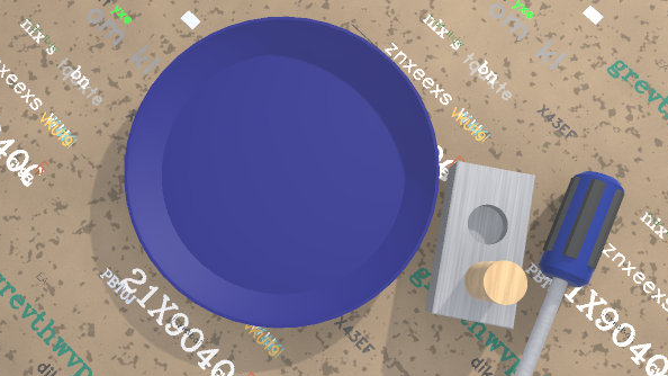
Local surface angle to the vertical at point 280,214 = 90 degrees
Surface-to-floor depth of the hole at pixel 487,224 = 0.3 inches
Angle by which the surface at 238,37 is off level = 38 degrees
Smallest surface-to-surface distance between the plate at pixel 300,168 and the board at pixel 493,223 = 0.2 inches
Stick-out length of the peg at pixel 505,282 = 1.3 inches
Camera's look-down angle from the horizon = 82 degrees
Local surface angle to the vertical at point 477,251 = 90 degrees
